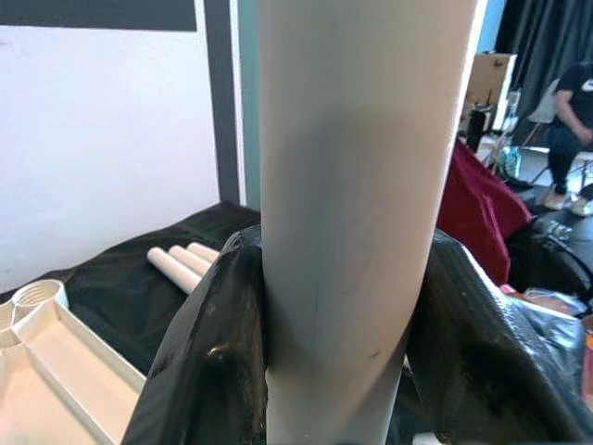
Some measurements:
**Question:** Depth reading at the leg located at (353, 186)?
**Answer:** Roughly 0.057 meters.

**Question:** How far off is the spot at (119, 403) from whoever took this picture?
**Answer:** Roughly 0.341 meters.

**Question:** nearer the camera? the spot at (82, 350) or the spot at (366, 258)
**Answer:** The spot at (366, 258).

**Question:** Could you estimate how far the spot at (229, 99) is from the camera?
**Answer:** Roughly 0.873 meters.

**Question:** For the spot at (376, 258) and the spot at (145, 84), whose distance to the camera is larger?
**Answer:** The spot at (145, 84).

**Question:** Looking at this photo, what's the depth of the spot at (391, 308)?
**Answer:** Roughly 0.066 meters.

